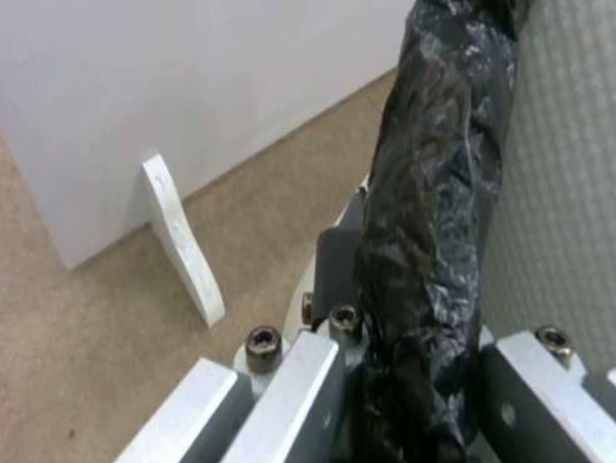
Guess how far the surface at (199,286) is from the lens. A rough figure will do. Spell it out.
Fifty centimetres.
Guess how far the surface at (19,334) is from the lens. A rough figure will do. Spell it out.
Forty-nine centimetres.
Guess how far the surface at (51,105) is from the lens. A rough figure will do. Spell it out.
Thirty-seven centimetres.
